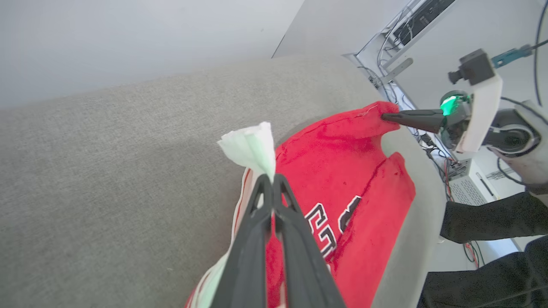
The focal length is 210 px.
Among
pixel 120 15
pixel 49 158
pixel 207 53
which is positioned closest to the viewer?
pixel 49 158

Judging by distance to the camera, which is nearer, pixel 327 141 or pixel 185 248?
pixel 185 248

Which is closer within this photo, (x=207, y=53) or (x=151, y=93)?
(x=151, y=93)

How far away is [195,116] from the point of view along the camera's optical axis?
29.4 centimetres

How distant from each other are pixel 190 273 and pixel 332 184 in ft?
0.72

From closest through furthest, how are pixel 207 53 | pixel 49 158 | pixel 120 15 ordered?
pixel 49 158, pixel 120 15, pixel 207 53

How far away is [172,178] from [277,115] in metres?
0.19

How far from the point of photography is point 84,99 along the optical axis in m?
0.23

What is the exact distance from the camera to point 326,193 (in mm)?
309

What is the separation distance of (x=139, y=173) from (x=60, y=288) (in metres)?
0.11

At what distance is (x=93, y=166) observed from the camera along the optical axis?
0.21 meters

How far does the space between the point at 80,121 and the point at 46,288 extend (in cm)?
16.3

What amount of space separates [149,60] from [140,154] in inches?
9.43

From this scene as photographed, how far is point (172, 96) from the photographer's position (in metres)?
0.28

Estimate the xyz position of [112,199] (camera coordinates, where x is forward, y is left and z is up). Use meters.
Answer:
(0.206, 0.161, -0.052)

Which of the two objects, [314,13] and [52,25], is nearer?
[52,25]

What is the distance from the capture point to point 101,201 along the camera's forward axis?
201mm

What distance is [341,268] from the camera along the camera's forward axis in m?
0.27

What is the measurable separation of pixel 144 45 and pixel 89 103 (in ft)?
0.60

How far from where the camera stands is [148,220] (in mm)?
210

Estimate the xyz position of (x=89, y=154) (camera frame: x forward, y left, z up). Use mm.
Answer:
(218, 197, -8)

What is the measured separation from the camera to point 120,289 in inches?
6.79

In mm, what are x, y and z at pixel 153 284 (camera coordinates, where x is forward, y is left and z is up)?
(185, 109, -124)
